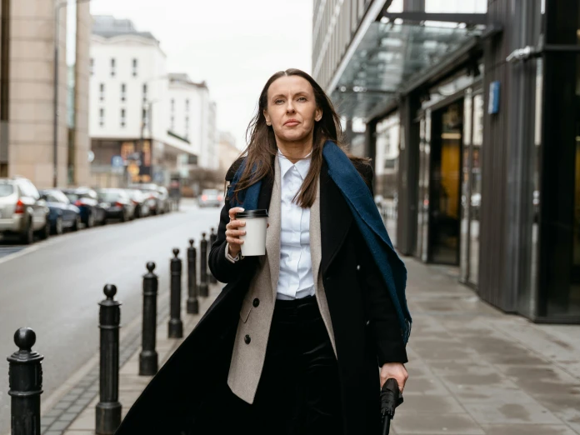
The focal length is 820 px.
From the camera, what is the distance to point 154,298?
6.49 m

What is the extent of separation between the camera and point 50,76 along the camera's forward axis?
4554 centimetres

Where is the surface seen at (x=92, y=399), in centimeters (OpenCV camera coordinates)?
(-144, 132, 591)

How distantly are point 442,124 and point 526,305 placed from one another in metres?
6.92

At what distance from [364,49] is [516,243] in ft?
16.9

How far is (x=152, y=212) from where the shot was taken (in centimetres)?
4428

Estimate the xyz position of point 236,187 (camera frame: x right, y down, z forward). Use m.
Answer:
(-0.19, -0.11, 2.94)

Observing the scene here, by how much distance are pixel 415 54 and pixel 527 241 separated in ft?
16.6

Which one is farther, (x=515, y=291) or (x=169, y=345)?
(x=515, y=291)

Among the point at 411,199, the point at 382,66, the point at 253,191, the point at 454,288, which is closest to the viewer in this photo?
the point at 253,191

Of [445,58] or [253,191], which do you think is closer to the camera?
[253,191]

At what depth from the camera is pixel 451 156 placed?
15669mm

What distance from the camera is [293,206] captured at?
289 cm

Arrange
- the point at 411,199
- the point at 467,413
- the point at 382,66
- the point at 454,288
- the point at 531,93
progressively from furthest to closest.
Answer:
1. the point at 411,199
2. the point at 382,66
3. the point at 454,288
4. the point at 531,93
5. the point at 467,413

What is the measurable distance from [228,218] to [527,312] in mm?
7210

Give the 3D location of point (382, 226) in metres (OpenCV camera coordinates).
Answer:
(0.32, 0.03, 2.82)

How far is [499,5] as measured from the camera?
10.4 metres

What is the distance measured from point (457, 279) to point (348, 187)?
36.8 feet

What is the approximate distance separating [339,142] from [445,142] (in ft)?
42.9

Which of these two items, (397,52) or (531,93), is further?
(397,52)

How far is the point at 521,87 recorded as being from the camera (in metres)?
9.48

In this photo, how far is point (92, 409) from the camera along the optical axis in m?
5.62

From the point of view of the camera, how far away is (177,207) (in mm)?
58862
